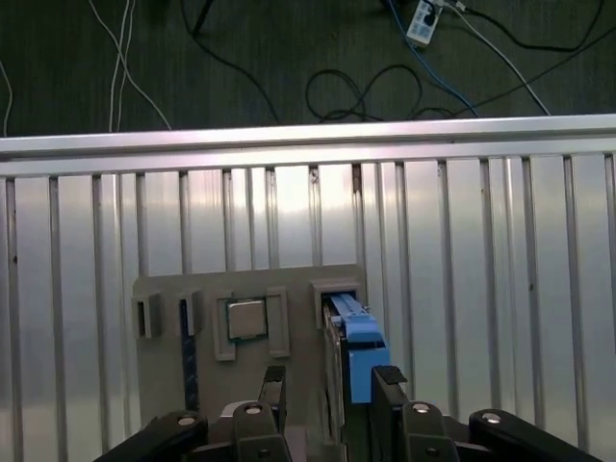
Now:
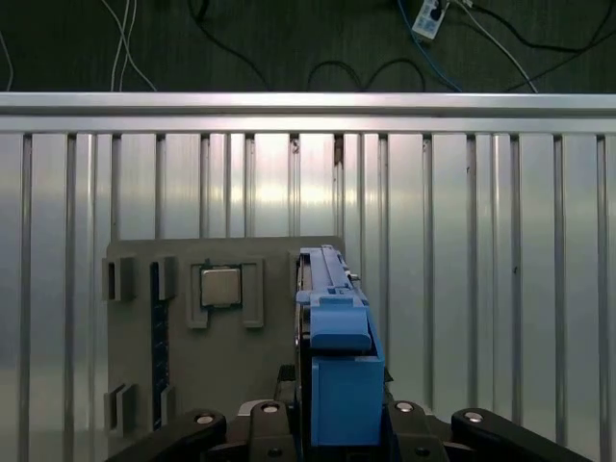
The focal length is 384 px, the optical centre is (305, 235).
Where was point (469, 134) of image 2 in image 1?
[482, 158]
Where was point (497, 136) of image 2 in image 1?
[509, 159]
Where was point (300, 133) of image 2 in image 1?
[319, 164]
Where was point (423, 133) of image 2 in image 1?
[438, 159]
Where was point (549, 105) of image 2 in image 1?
[557, 126]
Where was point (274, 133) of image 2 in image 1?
[294, 165]
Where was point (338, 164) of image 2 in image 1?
[356, 192]
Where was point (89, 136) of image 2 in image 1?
[113, 176]
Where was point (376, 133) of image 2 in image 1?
[393, 161]
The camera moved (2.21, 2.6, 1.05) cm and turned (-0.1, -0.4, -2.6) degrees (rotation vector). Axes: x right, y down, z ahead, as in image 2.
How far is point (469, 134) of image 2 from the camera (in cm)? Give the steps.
Match in image 1: (482, 158)
Lens distortion: small
Corrected for the turn = (482, 158) rotated by (0.1, 0.4, 2.6) degrees = (489, 165)
Shift in y = 165 - 134 = 31 px
Pixels from centre = 165 - 235 = -70 px
Depth = (focal length * move down - pixels from centre * move ahead) / shift = (384 * 2.6 - (-70) * 1.05) / 31 = (998.4 - (-73.5)) / 31 = 1071.9 / 31 = 34.6 cm
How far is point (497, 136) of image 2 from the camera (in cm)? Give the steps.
Match in image 1: (509, 159)
Lens distortion: small
Corrected for the turn = (509, 159) rotated by (0.1, 0.4, 2.6) degrees = (516, 167)
Shift in y = 167 - 136 = 31 px
Pixels from centre = 167 - 235 = -68 px
Depth = (focal length * move down - pixels from centre * move ahead) / shift = (384 * 2.6 - (-68) * 1.05) / 31 = (998.4 - (-71.4)) / 31 = 1069.8 / 31 = 34.5 cm
